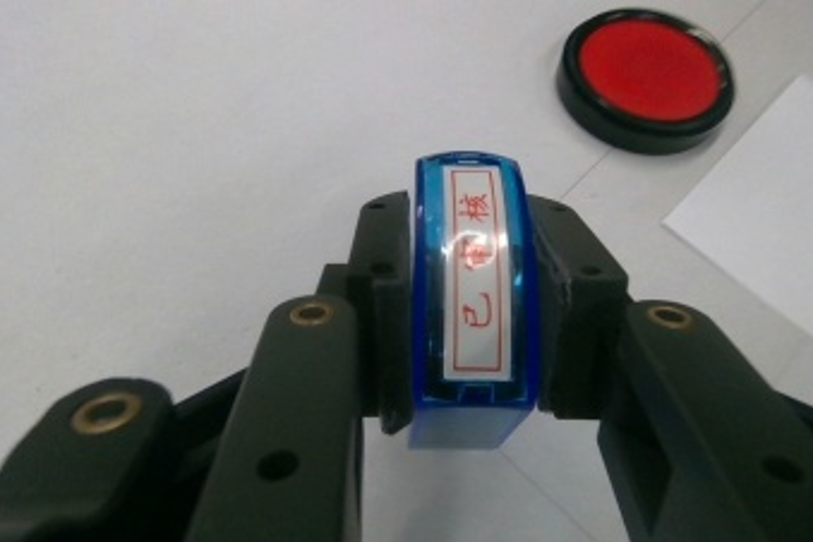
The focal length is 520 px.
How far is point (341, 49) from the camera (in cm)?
21.8
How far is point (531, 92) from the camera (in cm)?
21.2
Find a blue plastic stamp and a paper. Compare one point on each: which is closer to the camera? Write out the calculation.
Blue plastic stamp: at (473, 257), depth ≈ 9.6 cm
Paper: at (807, 214), depth ≈ 19.1 cm
Comparison: 9.6 < 19.1
Answer: blue plastic stamp
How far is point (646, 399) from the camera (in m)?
0.071
